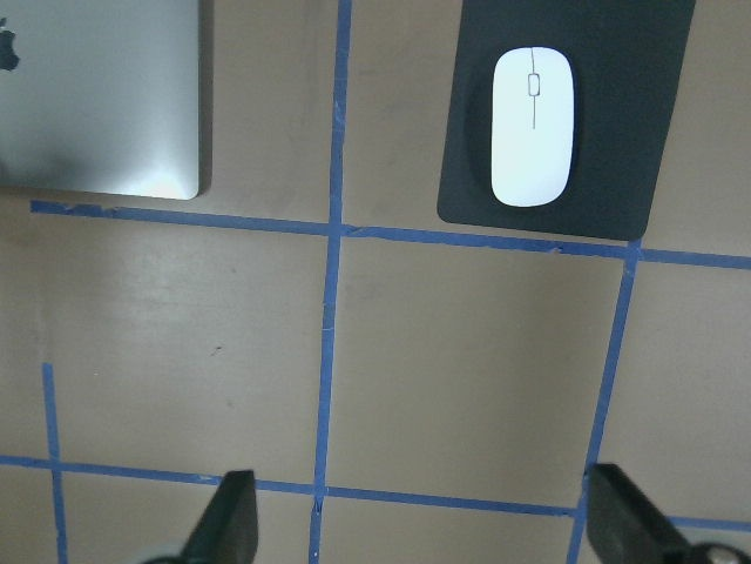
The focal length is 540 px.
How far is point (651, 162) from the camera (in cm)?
41.4
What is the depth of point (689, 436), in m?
0.472
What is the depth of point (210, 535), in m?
0.112
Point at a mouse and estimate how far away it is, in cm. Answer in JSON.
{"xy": [533, 76], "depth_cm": 38.3}
